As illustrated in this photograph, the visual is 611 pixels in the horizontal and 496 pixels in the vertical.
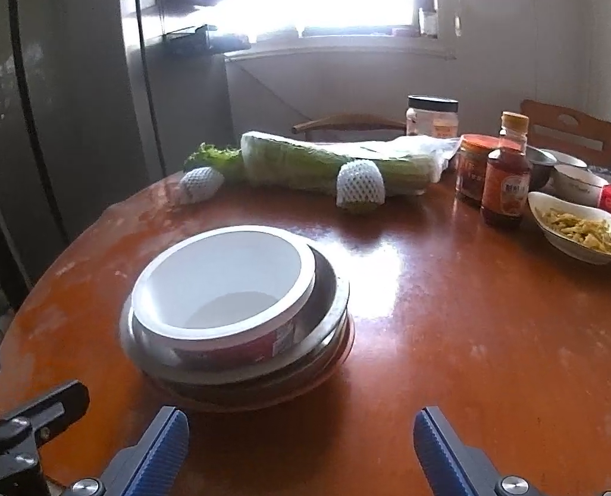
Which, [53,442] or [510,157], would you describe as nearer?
[53,442]

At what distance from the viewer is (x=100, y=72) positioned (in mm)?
846

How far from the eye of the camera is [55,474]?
169mm

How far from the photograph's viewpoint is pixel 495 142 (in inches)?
19.28

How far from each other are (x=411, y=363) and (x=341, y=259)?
0.510ft

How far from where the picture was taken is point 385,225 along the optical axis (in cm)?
44.8

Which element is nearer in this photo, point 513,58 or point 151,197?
point 151,197

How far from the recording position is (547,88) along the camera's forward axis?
3.859 feet

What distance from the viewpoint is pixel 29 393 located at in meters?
0.231

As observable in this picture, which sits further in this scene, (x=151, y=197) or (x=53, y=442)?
(x=151, y=197)

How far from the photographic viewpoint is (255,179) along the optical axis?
1.835ft

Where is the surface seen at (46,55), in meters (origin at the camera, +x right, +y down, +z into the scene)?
(-0.799, -0.661, 0.835)

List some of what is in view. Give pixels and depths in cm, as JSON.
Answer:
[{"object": "sauce bottle", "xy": [505, 187], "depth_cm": 41.4}]

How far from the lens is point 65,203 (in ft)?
3.626

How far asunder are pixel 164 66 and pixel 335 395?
1.114 metres

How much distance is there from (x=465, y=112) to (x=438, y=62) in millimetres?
227

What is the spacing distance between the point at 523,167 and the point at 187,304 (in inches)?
16.34

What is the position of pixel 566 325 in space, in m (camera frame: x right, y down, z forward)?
(0.243, 0.060, 0.273)
